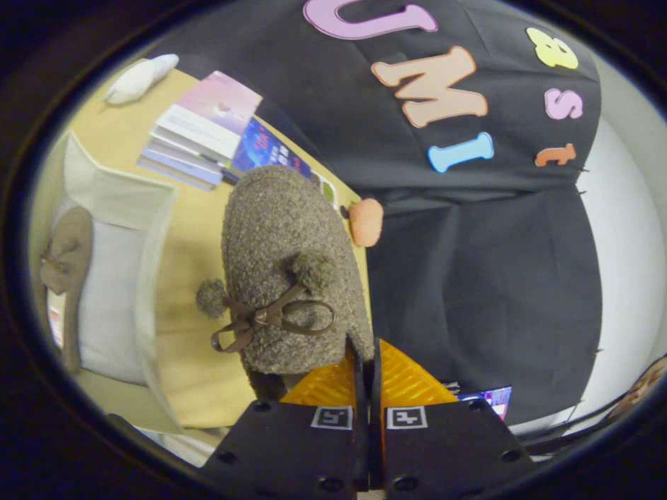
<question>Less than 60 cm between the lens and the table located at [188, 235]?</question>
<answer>Yes</answer>
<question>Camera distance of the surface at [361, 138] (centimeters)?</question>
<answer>75.0</answer>
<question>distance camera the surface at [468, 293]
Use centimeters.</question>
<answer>101.0</answer>
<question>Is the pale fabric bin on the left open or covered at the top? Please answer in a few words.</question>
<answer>Open at the top</answer>
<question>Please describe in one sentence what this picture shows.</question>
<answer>A gripper with orange fingers holds a fuzzy brown slipper above a wooden table with books and a pale bin containing a similar slipper, beside a black cloth.</answer>
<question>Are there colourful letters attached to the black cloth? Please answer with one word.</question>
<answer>Yes</answer>
